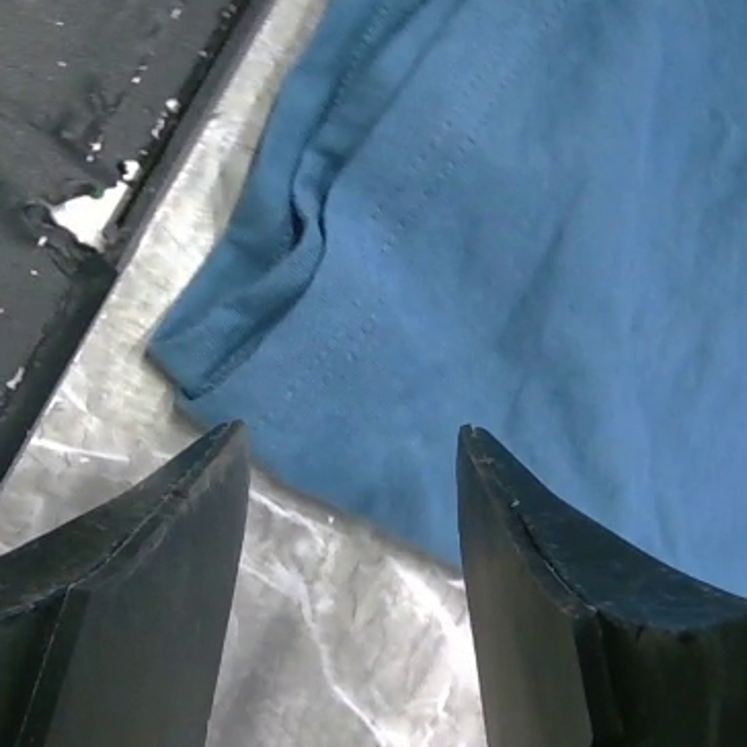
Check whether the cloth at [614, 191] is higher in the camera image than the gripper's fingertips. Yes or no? Yes.
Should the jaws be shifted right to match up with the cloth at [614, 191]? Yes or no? yes
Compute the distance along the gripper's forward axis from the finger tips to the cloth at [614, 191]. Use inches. 2.7 inches more.
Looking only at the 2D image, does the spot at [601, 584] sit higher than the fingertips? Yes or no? No.
